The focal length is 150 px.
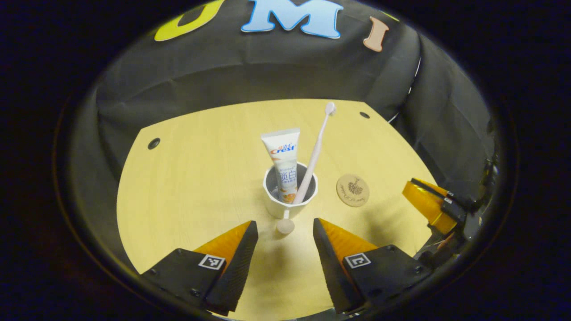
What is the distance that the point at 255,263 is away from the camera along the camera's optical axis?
20.2 cm

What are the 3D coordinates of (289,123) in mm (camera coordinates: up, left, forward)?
(154, -14, 459)

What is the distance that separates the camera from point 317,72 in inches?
18.25

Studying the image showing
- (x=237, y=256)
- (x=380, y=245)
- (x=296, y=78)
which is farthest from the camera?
(x=296, y=78)

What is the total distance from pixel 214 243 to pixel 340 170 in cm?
34.4

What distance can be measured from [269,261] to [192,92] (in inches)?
25.91

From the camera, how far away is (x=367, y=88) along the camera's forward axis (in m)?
0.552

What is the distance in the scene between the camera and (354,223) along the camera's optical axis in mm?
272

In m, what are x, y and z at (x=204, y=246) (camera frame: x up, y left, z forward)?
(-0.073, 0.063, 0.081)

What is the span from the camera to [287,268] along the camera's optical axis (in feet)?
0.662

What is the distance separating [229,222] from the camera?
0.812 feet

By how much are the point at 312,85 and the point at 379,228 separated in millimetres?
632

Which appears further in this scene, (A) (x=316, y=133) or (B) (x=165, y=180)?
(A) (x=316, y=133)

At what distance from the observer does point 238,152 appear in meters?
0.358

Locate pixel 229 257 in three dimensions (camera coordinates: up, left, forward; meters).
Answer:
(-0.072, 0.038, 0.073)

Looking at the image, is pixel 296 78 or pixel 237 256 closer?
pixel 237 256

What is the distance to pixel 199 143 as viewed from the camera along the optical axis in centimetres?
36.0

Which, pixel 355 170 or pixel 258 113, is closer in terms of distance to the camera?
pixel 355 170

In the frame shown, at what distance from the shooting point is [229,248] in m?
0.084

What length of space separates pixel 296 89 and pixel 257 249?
63.1cm

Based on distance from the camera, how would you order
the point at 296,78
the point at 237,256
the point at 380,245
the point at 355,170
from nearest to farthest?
the point at 237,256 → the point at 380,245 → the point at 355,170 → the point at 296,78

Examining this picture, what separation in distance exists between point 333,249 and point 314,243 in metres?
0.190

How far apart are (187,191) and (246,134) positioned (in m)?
0.245
